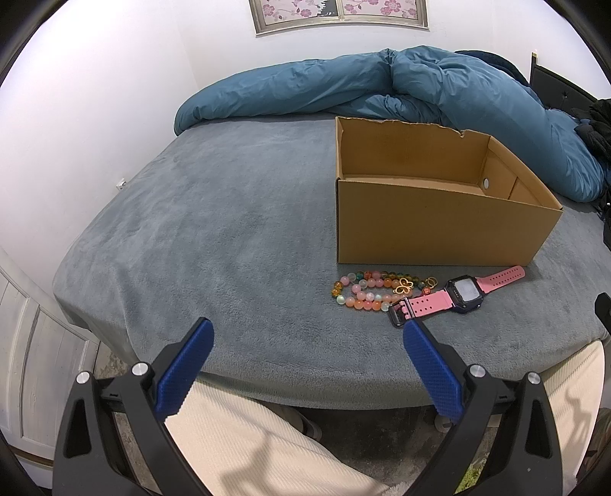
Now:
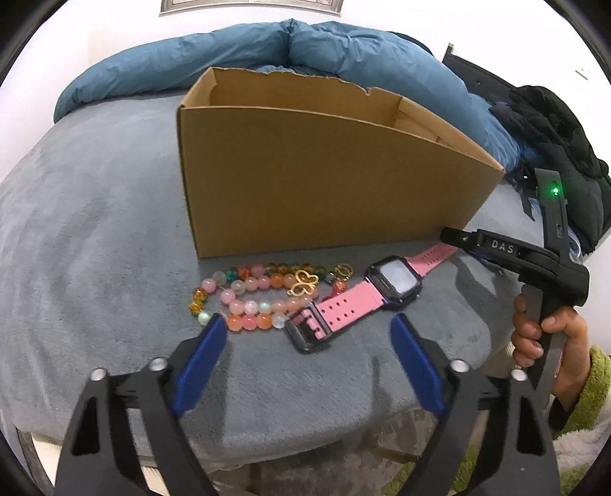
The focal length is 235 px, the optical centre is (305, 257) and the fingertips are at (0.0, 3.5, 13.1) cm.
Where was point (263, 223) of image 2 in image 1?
[383, 246]
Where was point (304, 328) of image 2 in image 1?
[399, 312]
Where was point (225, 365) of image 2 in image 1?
[349, 327]
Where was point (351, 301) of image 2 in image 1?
[431, 301]
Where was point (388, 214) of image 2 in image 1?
[466, 246]
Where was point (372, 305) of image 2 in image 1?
[444, 306]
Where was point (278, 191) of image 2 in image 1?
[395, 229]
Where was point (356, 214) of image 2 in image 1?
[443, 245]
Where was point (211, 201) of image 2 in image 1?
[355, 231]
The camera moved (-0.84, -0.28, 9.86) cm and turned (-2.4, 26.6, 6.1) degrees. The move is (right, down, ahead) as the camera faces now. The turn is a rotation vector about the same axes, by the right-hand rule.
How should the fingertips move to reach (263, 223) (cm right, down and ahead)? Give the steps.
In image 1: (383, 246)
Lens distortion: too large to triangulate
Depth ≈ 15.5 cm
Right of the camera = (x - centre x) × depth / focal length = (263 - 305) × 15.5 / 235 = -2.8 cm
Down from the camera = (y - centre y) × depth / focal length = (223 - 257) × 15.5 / 235 = -2.2 cm
Offset = (right, down, depth) - fingertips = (-2.8, -2.2, 15.5) - (0.0, 3.5, 13.1) = (-2.8, -5.7, 2.4) cm
Between the fingers? no
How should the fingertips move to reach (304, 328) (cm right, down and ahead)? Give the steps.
In image 1: (399, 312)
Lens distortion: too large to triangulate
Depth ≈ 13.4 cm
Right of the camera ≈ -0.1 cm
Down from the camera ≈ 4.2 cm
Offset = (right, down, depth) - fingertips = (-0.1, 4.2, 13.4) - (0.0, 3.5, 13.1) = (-0.1, 0.7, 0.3) cm
Between the fingers? yes
